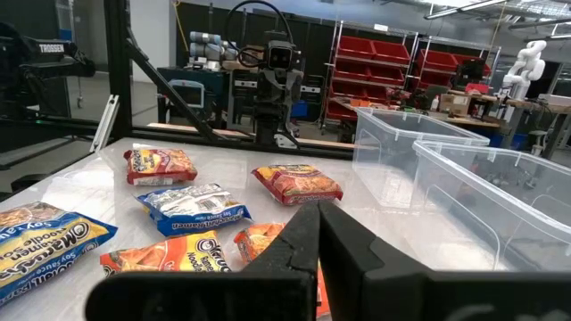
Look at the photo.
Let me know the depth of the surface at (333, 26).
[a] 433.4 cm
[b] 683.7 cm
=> [a] 433.4 cm
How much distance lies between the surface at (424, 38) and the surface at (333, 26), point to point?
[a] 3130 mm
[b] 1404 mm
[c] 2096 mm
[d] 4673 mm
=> [b] 1404 mm
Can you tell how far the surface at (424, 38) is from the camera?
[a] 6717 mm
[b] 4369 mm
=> [b] 4369 mm
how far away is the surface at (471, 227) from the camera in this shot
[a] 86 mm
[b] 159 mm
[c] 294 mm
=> [c] 294 mm
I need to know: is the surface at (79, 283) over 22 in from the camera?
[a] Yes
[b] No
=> [b] No
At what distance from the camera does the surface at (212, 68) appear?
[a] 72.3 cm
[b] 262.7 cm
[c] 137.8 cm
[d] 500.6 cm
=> [b] 262.7 cm
